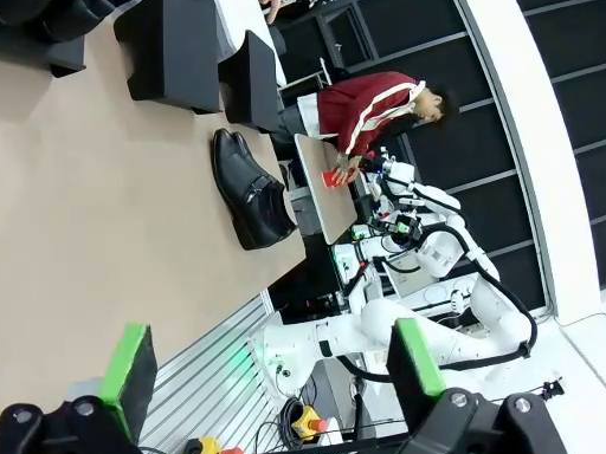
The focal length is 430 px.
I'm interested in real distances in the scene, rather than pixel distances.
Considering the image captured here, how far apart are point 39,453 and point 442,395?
12.2cm

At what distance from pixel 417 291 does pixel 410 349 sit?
10.619ft

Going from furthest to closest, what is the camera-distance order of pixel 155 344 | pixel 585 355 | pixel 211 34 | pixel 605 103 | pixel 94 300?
pixel 605 103, pixel 585 355, pixel 211 34, pixel 155 344, pixel 94 300

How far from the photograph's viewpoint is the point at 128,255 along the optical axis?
548 mm

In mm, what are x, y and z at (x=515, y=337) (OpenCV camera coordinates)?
(533, 277, 961)

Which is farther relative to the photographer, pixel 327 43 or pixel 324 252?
pixel 327 43

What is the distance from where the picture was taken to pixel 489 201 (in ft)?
14.04

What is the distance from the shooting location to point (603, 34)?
3.27m

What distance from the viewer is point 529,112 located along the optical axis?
12.135 ft

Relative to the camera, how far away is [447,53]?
13.637 feet

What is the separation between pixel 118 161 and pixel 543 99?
4193mm

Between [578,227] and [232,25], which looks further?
[578,227]

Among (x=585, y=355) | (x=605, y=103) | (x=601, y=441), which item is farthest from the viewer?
(x=605, y=103)

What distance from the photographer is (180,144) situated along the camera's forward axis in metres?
0.77

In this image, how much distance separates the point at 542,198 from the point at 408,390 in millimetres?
4342

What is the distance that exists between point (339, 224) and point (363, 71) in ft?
9.06

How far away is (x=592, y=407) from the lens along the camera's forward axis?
244.5 cm

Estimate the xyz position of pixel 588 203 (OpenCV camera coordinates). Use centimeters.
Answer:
(289.1, -20.5, 366.5)

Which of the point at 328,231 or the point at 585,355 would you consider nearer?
the point at 328,231

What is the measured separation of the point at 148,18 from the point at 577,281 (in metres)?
4.51

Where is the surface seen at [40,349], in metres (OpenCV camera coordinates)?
(-0.263, 0.127, 0.367)

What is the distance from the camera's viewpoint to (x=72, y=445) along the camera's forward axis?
0.10 m

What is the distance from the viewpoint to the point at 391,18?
4.31 m
